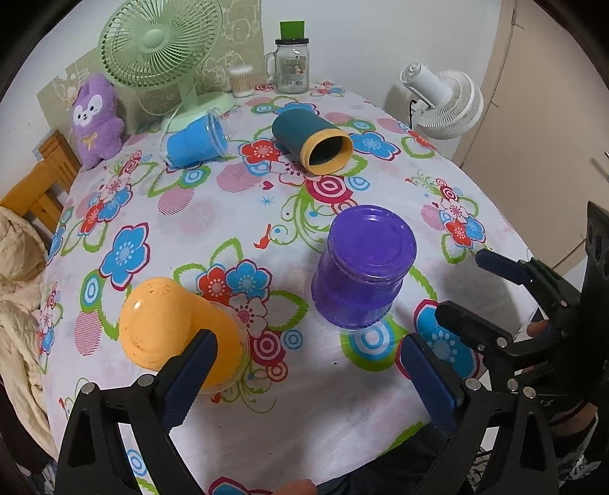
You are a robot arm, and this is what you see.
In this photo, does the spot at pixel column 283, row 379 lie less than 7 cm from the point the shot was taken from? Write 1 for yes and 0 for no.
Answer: 0
